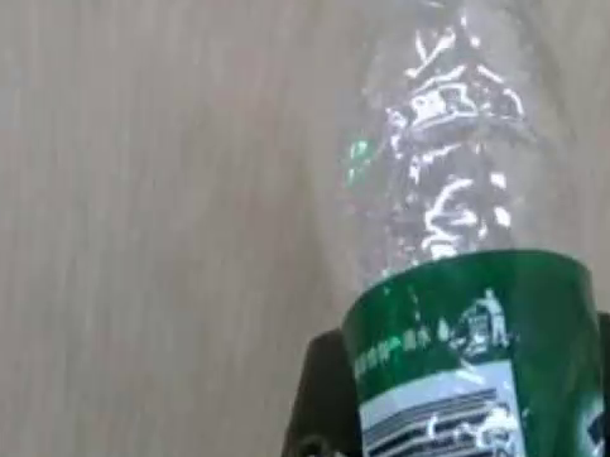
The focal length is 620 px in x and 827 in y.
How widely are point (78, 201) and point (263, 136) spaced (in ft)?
0.194

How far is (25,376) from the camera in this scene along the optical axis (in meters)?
0.188

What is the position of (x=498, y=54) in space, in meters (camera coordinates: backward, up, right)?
(-0.111, 0.024, 0.036)

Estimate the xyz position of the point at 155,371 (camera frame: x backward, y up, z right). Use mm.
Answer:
(-191, -31, -42)

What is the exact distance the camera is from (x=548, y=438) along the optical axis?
0.279 ft

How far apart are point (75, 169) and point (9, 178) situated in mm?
18

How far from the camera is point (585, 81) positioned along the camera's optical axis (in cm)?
24.7

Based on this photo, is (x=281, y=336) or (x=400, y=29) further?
(x=281, y=336)

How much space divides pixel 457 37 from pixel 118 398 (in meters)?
0.126

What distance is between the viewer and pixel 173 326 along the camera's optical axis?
19.6cm

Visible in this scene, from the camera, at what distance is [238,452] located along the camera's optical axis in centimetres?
18.5

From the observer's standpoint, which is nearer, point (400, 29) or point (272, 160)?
point (400, 29)

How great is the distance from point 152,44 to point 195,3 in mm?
20

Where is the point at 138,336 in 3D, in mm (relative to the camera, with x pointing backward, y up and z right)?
(-194, -24, -48)

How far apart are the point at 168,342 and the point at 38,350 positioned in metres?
0.035

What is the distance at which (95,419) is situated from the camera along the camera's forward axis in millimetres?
185

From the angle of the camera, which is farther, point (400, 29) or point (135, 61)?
point (135, 61)

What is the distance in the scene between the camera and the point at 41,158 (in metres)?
0.210

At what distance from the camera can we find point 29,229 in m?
0.202

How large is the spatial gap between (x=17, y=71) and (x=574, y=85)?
20.4cm

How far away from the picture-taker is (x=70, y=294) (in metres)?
0.196
